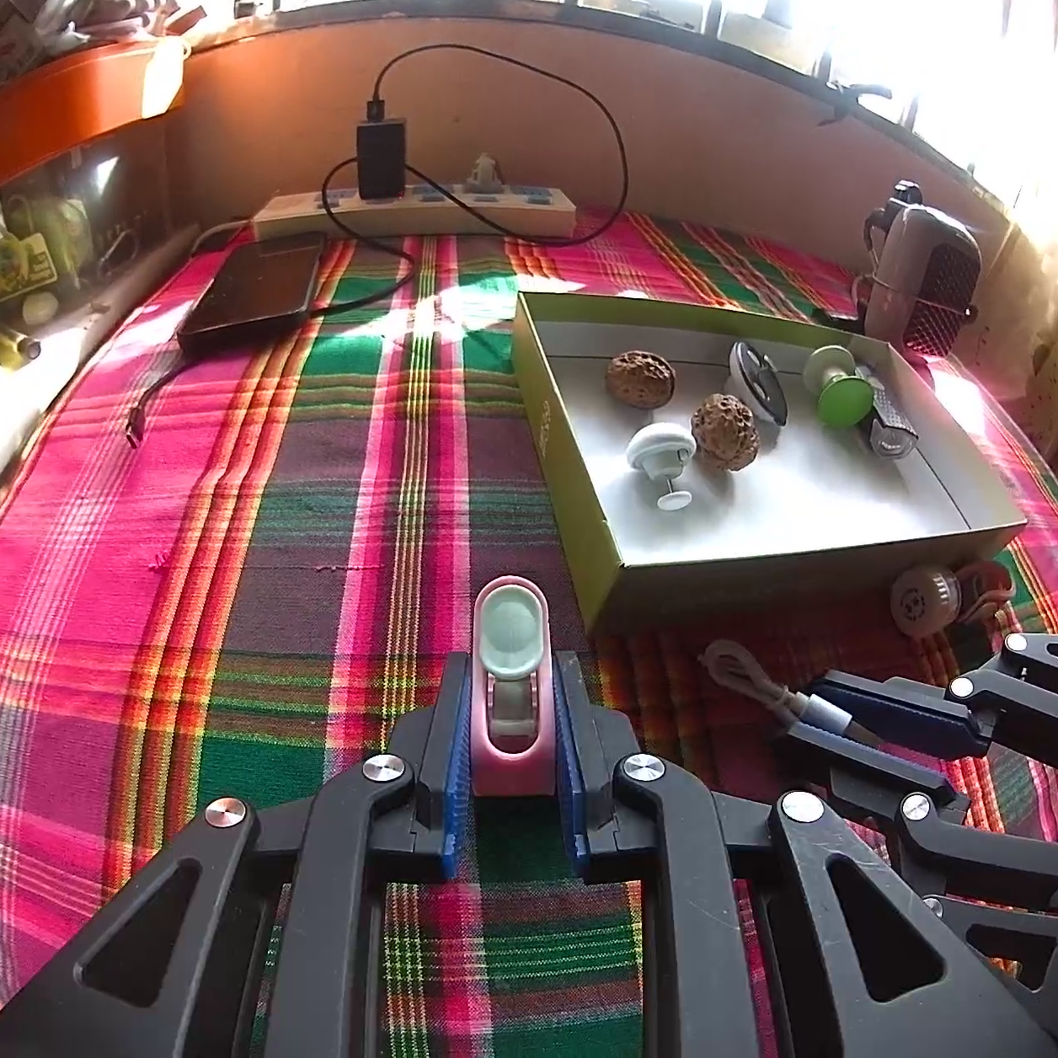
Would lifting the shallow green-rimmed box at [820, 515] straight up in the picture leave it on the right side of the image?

yes

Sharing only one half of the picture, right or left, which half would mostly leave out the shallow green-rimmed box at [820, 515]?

left

